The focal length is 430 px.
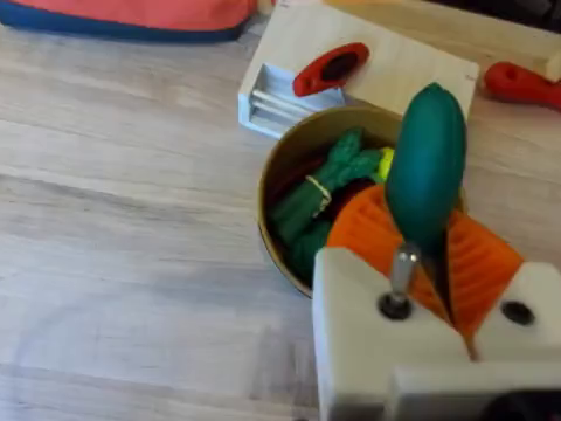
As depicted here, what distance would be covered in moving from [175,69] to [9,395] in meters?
0.307

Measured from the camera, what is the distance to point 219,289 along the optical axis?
1.151ft

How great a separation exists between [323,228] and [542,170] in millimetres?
271

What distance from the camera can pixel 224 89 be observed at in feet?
1.398

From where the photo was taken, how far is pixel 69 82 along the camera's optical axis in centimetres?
41.1

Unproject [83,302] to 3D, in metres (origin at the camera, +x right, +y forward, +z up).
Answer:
(-0.152, 0.338, -0.071)

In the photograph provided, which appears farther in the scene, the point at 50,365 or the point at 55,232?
the point at 55,232

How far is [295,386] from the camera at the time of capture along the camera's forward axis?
32.8 cm

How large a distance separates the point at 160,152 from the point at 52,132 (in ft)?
0.312

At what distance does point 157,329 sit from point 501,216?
32.9 centimetres

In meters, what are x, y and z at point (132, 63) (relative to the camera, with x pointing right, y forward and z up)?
(-0.143, 0.425, 0.143)

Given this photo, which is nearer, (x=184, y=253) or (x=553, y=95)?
(x=184, y=253)

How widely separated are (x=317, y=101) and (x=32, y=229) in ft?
0.860

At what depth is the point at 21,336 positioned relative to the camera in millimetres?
325

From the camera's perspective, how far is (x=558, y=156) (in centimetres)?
43.7

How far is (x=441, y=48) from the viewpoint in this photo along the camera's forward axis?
1.556 ft

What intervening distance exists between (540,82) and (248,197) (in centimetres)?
33.8

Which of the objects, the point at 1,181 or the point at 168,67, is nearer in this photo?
the point at 1,181

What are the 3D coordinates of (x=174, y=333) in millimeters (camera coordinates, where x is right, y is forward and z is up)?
(-82, 335, -96)

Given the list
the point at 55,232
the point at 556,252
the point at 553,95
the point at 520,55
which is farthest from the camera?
the point at 520,55

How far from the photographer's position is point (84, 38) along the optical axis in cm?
43.0

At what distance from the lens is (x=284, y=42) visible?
39.2 cm

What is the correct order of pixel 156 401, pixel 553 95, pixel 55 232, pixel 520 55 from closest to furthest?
pixel 156 401
pixel 55 232
pixel 553 95
pixel 520 55
